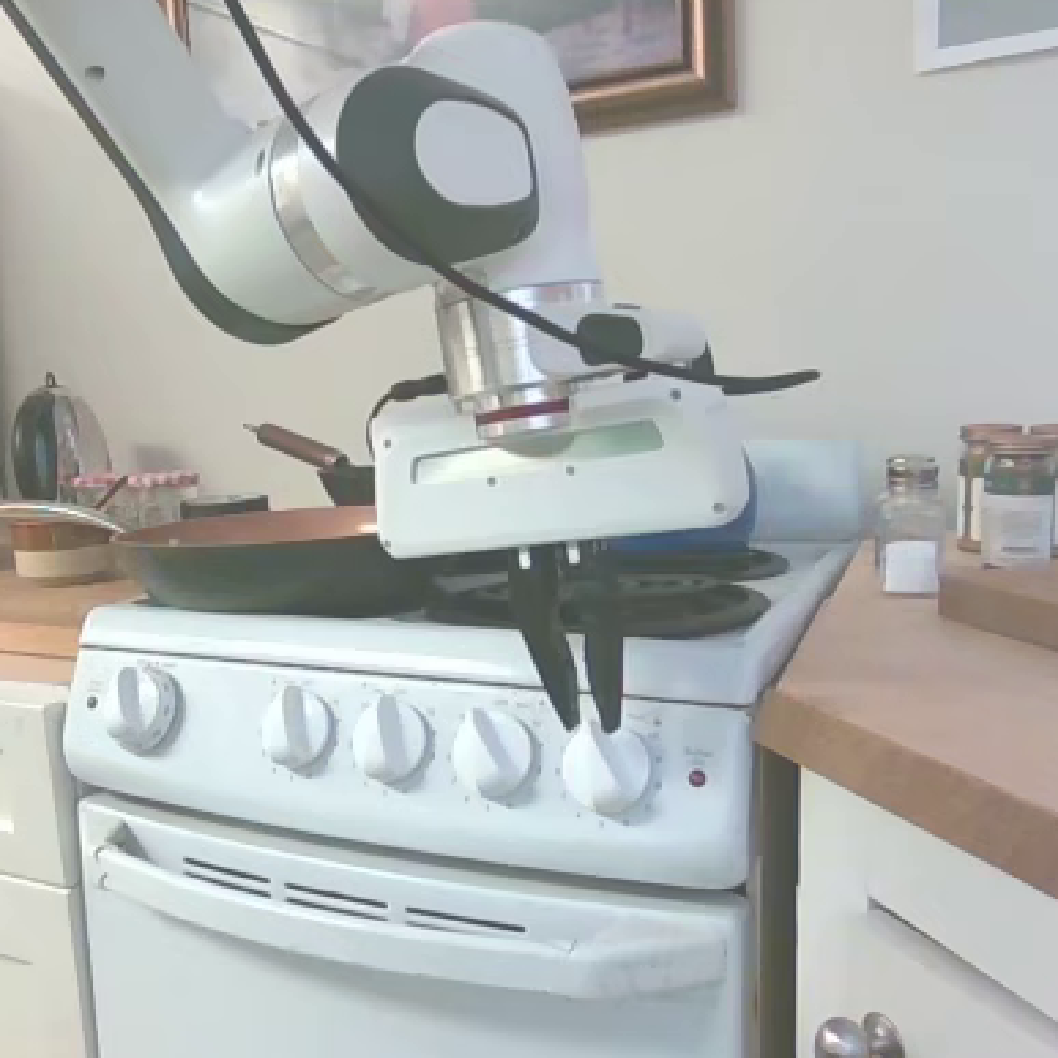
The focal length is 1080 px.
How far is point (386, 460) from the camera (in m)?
0.590
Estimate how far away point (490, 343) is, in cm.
51.8
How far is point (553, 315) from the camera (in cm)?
50.7
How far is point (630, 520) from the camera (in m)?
0.520
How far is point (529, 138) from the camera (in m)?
0.483
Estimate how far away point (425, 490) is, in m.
0.580
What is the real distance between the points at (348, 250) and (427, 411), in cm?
14.7
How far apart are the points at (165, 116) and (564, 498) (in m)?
0.261
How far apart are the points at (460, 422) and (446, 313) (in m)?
0.059
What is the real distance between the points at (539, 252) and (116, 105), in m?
0.204
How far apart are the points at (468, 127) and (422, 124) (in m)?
0.026
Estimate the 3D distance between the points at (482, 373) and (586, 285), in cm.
7.2
